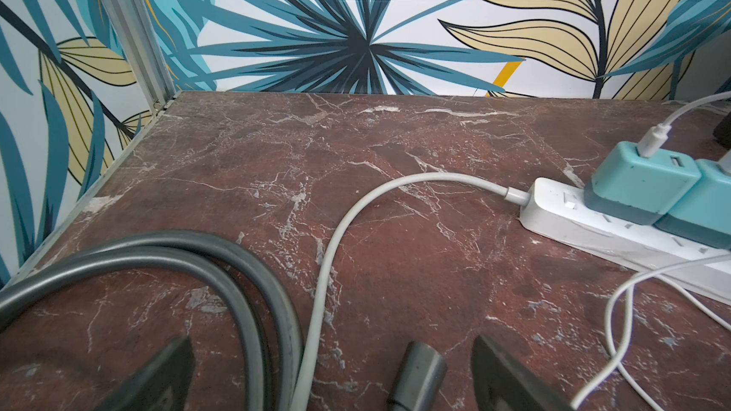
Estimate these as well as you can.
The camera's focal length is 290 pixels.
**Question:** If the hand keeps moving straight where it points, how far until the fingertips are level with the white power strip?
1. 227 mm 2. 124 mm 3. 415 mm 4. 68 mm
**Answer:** 2

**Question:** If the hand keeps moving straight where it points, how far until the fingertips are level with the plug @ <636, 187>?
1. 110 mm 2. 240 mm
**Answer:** 1

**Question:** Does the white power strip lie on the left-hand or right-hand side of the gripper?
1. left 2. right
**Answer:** 2

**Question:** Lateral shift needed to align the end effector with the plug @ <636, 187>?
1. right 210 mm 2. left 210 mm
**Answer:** 1

